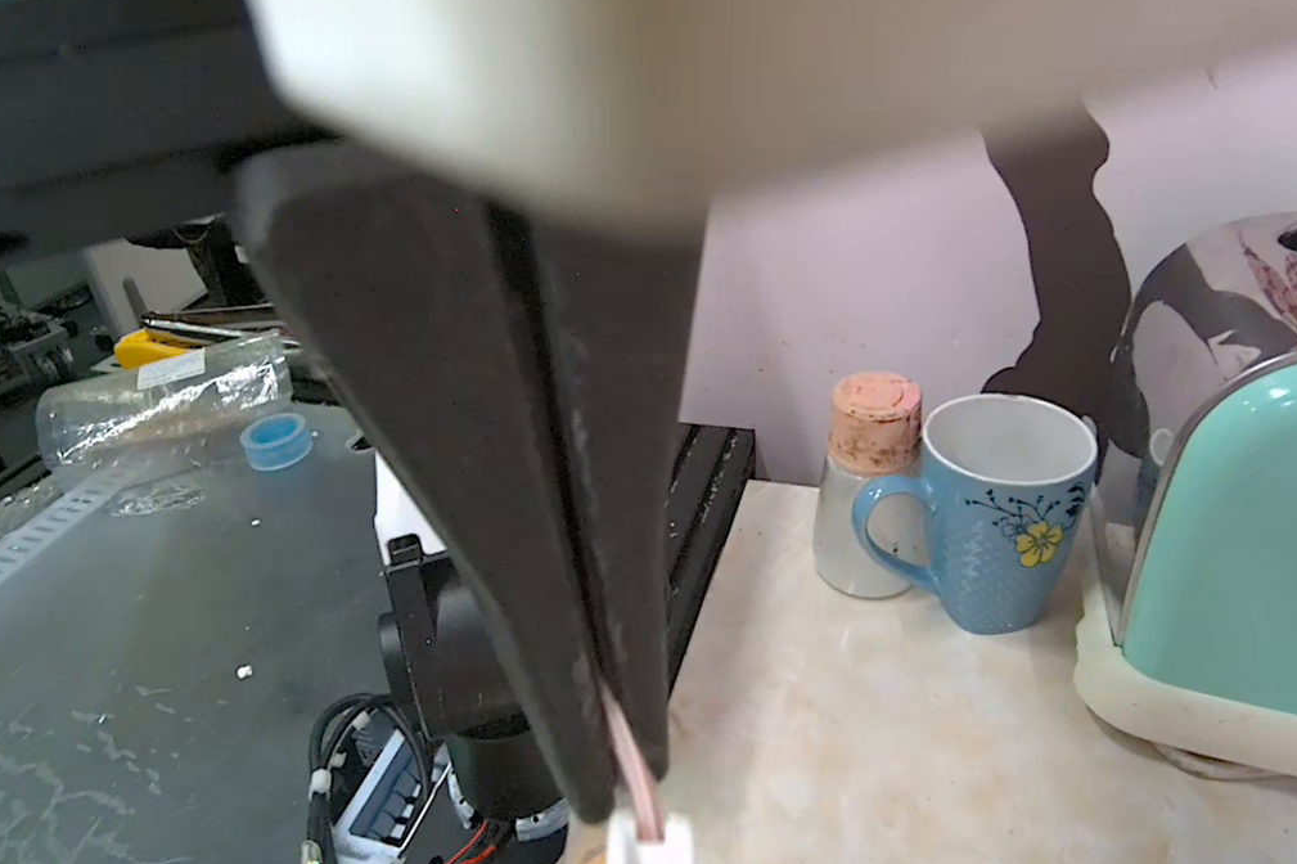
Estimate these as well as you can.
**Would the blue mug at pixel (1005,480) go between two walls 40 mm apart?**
No

